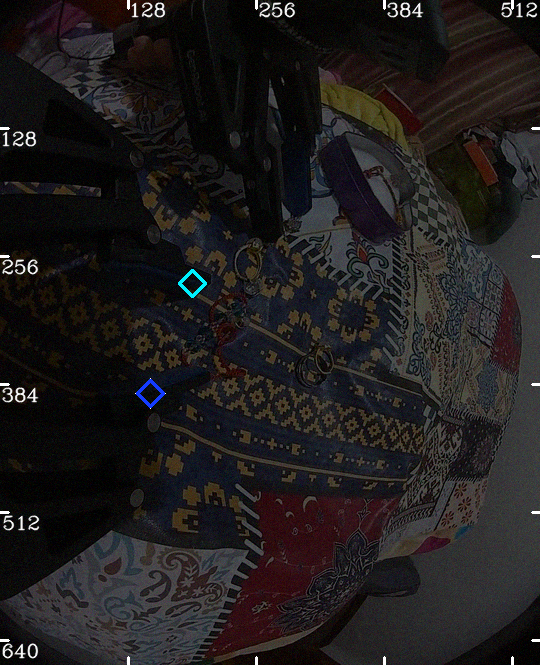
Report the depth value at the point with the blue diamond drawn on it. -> It's roughly 76 millimeters from the lens.
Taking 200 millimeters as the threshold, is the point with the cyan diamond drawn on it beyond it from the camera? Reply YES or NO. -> NO
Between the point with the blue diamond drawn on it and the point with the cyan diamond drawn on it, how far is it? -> Straight line: 50 millimeters.
